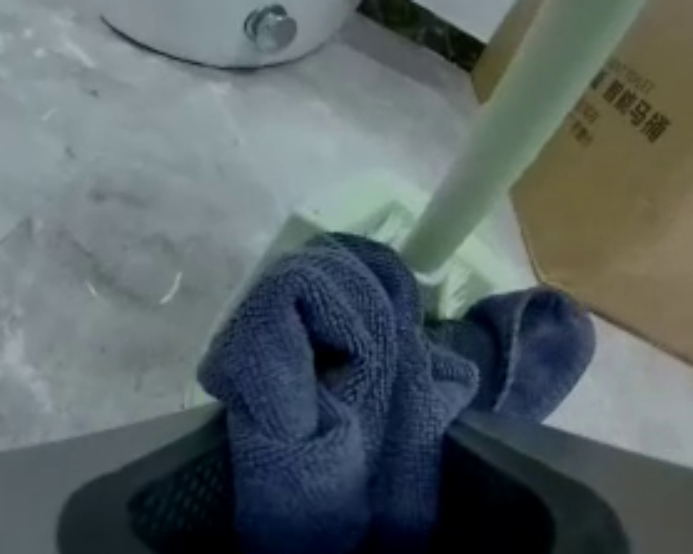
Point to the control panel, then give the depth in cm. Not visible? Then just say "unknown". unknown
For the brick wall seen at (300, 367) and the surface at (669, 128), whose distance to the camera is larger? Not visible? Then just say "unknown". unknown
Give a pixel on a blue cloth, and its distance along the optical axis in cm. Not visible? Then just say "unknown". (330, 385), 9 cm
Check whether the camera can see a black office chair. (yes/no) No
